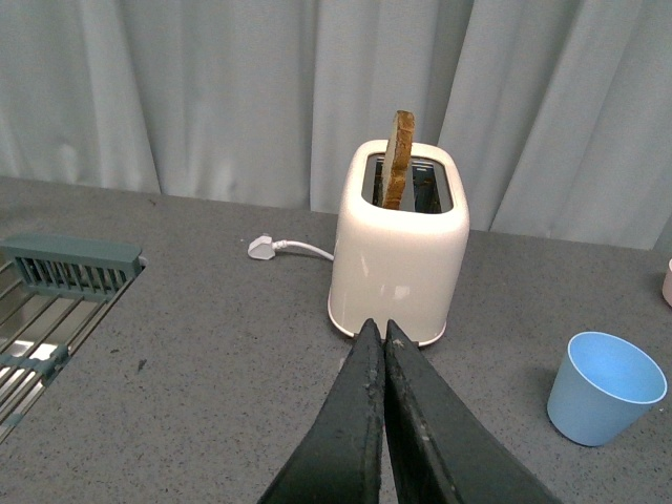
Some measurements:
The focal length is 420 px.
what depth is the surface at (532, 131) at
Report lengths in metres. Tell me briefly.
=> The surface at (532, 131) is at a depth of 0.575 m.
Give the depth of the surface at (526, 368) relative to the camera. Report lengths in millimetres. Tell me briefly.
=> The surface at (526, 368) has a depth from the camera of 458 mm.
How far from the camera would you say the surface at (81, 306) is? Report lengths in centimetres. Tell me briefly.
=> The camera sees the surface at (81, 306) at a depth of 59.6 cm.
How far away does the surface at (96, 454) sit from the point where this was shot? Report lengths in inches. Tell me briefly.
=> From the viewpoint of this photo, the surface at (96, 454) is 13.9 in away.
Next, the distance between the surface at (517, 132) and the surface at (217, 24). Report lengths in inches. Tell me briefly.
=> The 3D distance between the surface at (517, 132) and the surface at (217, 24) comes to 17.9 in.
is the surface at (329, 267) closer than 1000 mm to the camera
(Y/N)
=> Y
